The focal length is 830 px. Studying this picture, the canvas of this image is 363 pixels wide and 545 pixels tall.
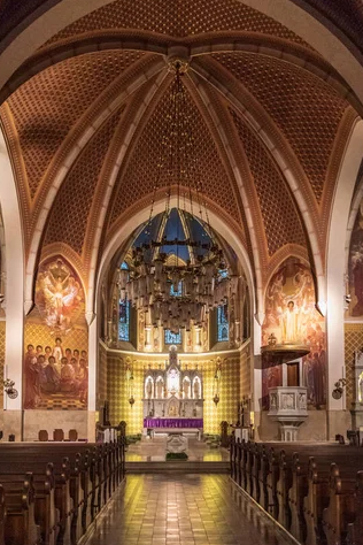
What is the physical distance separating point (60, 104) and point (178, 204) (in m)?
6.85

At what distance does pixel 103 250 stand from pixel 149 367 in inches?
402

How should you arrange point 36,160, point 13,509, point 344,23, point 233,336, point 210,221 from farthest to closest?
point 233,336 → point 210,221 → point 36,160 → point 344,23 → point 13,509

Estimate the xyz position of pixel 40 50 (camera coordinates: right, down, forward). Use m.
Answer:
(-3.04, -4.81, 17.80)

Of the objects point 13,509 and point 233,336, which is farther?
point 233,336

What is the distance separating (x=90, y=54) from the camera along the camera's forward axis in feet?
65.6

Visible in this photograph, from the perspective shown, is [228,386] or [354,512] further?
[228,386]

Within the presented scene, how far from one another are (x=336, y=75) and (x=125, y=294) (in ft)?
24.5

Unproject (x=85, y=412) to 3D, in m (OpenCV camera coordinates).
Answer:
(-2.92, 4.24, 25.28)

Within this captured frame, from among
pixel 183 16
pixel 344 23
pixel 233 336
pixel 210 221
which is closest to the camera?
pixel 344 23

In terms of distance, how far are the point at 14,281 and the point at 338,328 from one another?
374 inches

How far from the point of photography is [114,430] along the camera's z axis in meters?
26.5

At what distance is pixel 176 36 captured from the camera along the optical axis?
20.0 meters

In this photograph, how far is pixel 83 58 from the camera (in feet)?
66.3

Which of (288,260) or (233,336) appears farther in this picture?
(233,336)

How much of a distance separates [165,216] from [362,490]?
23.7 m

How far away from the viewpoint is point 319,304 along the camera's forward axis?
23.8 meters

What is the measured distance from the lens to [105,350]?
30145 millimetres

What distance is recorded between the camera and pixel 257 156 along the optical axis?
24.8 m

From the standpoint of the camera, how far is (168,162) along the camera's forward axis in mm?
26177

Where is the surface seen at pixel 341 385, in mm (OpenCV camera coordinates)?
(4512, 3184, 23437)

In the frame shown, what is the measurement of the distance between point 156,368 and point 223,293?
16.3 metres

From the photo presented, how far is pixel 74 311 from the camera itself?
25.8 metres
